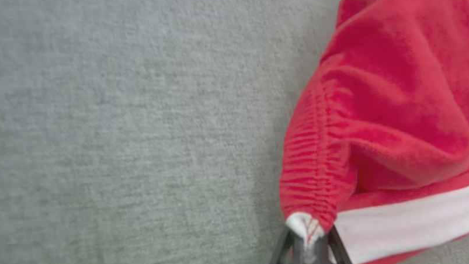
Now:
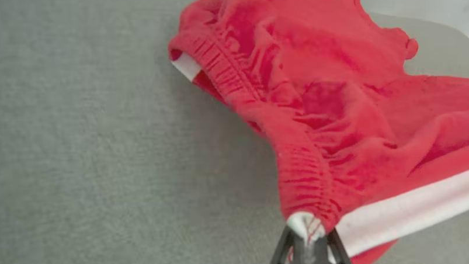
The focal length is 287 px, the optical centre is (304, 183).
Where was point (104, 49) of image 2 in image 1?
out of view
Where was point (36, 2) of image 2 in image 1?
out of view
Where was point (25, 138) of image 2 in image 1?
out of view
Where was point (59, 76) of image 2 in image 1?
out of view
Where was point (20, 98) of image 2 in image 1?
out of view
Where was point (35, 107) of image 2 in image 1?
out of view
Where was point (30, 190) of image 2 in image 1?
out of view
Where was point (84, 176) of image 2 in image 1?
out of view
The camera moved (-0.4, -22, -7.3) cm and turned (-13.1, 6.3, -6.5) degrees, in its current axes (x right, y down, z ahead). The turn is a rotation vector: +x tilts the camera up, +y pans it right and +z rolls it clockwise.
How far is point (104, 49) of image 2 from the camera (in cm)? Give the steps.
Match in image 1: out of view, so can't triangulate
Depth by eye ~ 17.4 cm
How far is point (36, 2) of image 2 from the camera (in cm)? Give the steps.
Match in image 1: out of view, so can't triangulate
Depth by eye ~ 16.3 cm
